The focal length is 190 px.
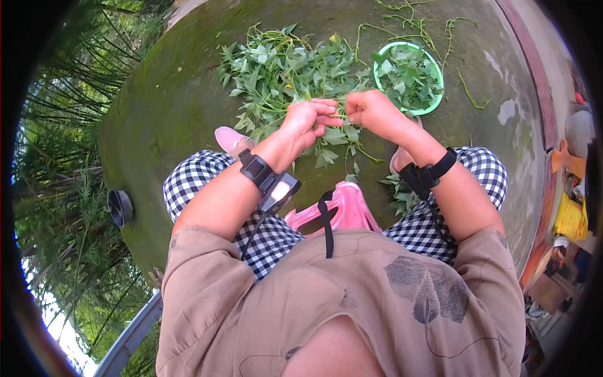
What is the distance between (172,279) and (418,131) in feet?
1.294

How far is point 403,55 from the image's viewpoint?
530 millimetres

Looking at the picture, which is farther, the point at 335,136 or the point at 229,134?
the point at 229,134

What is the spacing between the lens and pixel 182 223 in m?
0.237

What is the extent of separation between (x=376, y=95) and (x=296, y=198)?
59.1 centimetres

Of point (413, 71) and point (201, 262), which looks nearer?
point (201, 262)

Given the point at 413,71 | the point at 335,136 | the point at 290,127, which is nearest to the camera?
the point at 290,127

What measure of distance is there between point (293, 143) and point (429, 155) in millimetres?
215

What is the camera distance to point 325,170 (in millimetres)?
760

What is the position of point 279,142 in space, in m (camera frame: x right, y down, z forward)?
(-0.046, -0.076, 0.298)

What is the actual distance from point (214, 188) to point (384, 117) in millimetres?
277

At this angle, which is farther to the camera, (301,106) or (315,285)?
(301,106)

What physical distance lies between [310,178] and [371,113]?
1.688 ft

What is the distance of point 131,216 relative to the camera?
1.051 metres

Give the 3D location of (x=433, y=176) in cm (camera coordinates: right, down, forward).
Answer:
(19.1, -2.0, 25.3)

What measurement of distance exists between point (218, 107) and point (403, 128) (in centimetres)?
76.1

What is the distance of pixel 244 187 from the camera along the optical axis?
0.898 feet

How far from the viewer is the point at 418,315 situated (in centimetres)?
15.0

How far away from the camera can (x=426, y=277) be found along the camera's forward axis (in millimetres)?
191

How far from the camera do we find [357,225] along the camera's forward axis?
1.728 ft

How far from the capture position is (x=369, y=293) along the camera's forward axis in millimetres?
193

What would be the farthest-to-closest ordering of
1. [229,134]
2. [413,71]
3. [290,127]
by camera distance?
1. [229,134]
2. [413,71]
3. [290,127]

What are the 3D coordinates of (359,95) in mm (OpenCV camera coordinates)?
(84, -158, 288)
